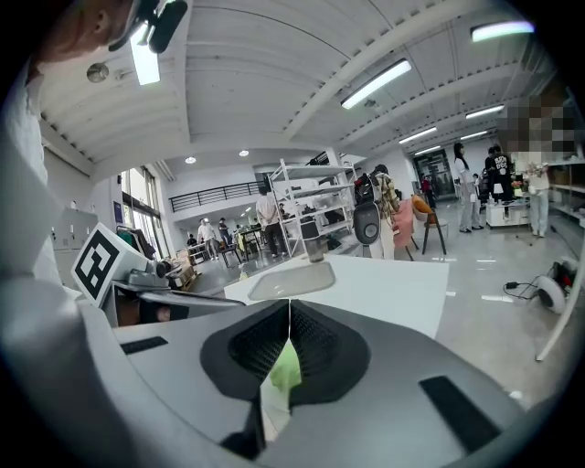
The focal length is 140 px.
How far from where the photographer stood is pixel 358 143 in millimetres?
3779

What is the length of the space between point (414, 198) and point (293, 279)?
7.370ft

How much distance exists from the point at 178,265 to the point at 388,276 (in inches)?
138.44

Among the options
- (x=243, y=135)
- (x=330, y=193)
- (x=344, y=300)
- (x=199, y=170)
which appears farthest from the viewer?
(x=199, y=170)

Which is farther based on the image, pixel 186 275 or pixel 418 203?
pixel 186 275

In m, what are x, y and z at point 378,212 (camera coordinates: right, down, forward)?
(0.908, -0.195, 1.307)

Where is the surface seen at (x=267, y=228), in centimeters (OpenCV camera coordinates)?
(-55.3, -6.7, 304.0)

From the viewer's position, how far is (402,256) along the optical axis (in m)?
1.78

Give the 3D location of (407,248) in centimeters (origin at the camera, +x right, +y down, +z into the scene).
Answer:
(169.3, 25.2, 168.7)

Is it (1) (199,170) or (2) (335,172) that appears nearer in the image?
(2) (335,172)

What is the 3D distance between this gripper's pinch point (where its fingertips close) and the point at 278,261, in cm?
266.0

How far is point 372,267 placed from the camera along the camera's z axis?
49.8cm

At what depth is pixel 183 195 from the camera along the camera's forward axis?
592.7 centimetres

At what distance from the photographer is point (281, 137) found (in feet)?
8.87

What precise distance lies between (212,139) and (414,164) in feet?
22.94

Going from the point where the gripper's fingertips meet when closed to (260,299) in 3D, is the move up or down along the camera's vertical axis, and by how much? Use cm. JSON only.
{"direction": "down", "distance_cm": 20.8}

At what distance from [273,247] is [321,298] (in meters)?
2.77

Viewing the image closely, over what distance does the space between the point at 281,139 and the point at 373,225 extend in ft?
8.57

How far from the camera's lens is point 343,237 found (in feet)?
10.98

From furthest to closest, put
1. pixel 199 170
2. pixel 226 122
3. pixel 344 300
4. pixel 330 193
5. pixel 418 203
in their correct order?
pixel 199 170
pixel 330 193
pixel 226 122
pixel 418 203
pixel 344 300

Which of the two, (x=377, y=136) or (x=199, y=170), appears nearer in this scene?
(x=377, y=136)

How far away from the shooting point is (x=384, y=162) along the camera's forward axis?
4625 millimetres

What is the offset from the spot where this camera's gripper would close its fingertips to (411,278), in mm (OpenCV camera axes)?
(380, 95, 233)

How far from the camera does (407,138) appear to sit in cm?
289.8

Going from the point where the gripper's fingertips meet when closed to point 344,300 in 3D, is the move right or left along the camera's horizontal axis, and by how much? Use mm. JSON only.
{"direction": "right", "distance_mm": 161}

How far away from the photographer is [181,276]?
82.52 inches

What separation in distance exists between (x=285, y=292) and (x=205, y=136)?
9.203ft
